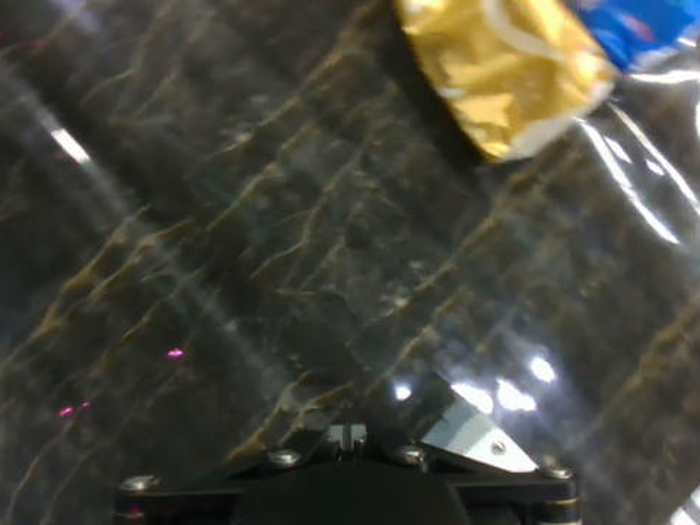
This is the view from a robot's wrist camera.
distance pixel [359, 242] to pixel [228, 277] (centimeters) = 8.7
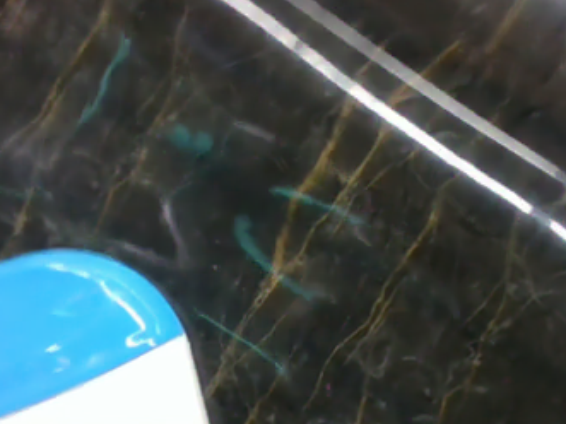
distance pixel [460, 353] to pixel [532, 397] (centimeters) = 3.0
